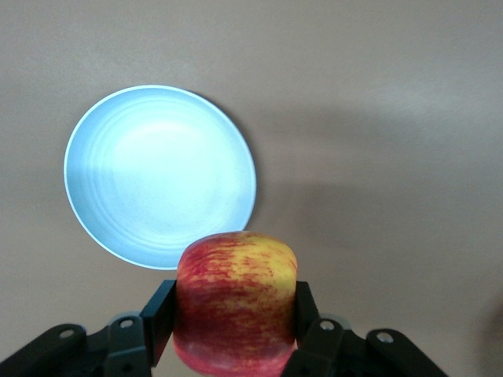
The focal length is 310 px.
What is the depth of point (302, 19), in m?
0.30
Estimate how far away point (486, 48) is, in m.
0.31
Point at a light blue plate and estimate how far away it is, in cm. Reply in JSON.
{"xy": [159, 169], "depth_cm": 33.5}
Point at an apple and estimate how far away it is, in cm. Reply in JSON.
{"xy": [236, 276], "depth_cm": 13.1}
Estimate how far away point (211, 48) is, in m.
0.31
